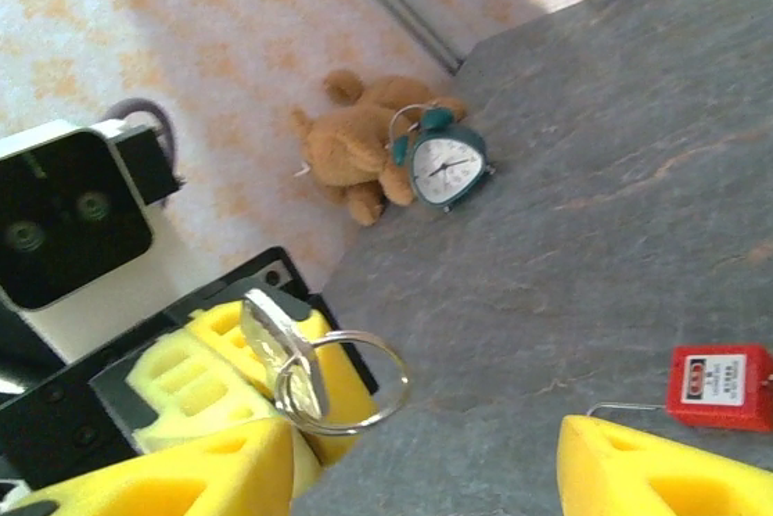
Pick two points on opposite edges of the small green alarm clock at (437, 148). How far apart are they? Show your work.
True size ≈ 7.6 cm
Edge pixels: (409, 174), (463, 126)
Size in pixels = √((463 - 409)² + (174 - 126)²) = 72 px
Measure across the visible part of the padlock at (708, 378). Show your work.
True size ≈ 4.2 cm
Edge pixels: (705, 425), (711, 344)
Size in pixels = √((711 - 705)² + (425 - 344)²) = 81 px
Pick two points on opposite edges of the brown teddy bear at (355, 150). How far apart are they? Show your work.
True size ≈ 20.4 cm
Edge pixels: (328, 196), (400, 76)
Size in pixels = √((400 - 328)² + (196 - 76)²) = 140 px
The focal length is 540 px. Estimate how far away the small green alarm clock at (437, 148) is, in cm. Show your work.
Depth = focal length × true size / size in pixels = 540 × 7.6 / 72 = 57.0 cm
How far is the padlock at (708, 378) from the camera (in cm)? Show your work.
Depth = focal length × true size / size in pixels = 540 × 4.2 / 81 = 28.0 cm
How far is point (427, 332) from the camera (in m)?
0.513
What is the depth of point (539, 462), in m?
0.345
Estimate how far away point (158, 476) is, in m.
0.070
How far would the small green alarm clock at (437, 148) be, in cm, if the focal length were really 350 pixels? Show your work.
Depth = focal length × true size / size in pixels = 350 × 7.6 / 72 = 36.9 cm
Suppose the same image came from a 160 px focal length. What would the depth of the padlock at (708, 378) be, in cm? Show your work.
Depth = focal length × true size / size in pixels = 160 × 4.2 / 81 = 8.3 cm
